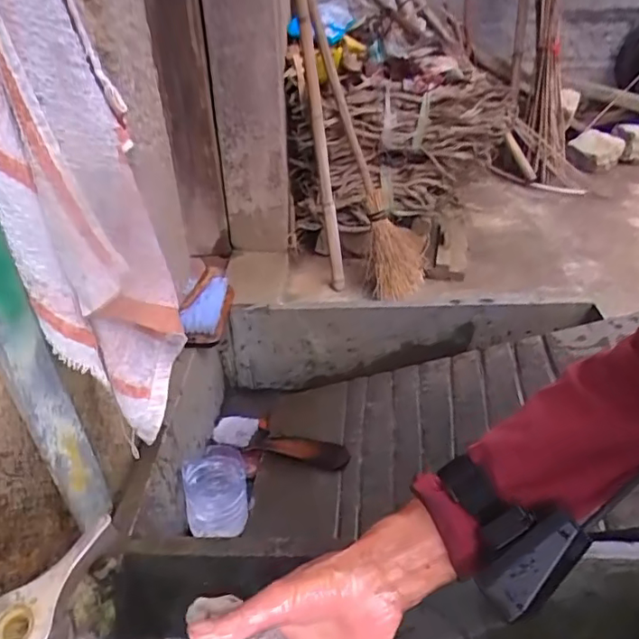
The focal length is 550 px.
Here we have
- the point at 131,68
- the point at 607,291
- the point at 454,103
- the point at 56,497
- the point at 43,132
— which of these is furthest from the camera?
the point at 607,291

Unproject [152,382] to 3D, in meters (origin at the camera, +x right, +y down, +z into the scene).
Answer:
(-0.147, 0.055, 0.483)

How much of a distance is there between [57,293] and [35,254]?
1.18 inches

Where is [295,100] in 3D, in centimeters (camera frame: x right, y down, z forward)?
(-8.8, -80.7, 202.7)

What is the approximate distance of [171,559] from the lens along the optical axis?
47.7 centimetres

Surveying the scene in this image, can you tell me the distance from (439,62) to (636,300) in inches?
48.08

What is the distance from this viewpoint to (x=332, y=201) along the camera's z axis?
6.795 ft

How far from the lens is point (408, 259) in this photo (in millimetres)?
2081

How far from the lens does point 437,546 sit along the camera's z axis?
368 millimetres

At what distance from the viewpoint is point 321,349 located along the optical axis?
0.807 meters

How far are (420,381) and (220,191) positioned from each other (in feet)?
5.065

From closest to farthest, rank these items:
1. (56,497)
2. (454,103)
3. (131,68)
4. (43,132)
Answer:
(43,132) < (56,497) < (131,68) < (454,103)

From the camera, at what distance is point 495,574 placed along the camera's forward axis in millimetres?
329

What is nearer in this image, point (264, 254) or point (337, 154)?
point (337, 154)

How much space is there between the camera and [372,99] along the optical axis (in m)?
2.004

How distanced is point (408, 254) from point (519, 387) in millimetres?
1478

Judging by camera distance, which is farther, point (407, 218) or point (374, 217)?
point (407, 218)

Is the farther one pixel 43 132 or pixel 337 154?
pixel 337 154

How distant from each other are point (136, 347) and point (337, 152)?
5.680ft

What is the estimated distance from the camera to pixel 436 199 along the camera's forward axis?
87.54 inches

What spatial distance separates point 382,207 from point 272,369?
4.967 ft

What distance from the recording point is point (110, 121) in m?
0.370

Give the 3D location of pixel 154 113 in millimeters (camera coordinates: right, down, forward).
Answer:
(-191, -239, 638)
